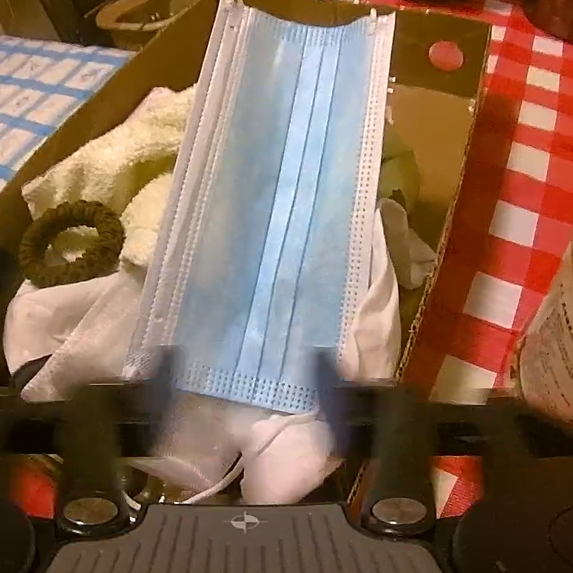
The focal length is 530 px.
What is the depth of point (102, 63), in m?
1.036
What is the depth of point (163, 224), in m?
0.204
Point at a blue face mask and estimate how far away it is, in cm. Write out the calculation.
Location: (259, 275)
Edge pixels: (175, 177), (371, 222)
Apparent size = √((371 − 175)² + (222 − 177)²) = 201 px
Real size ≈ 7.9 cm
Distance = focal length × real size ÷ apparent size = 530 × 7.9 ÷ 201 = 20.8 cm
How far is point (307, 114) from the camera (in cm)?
22.3
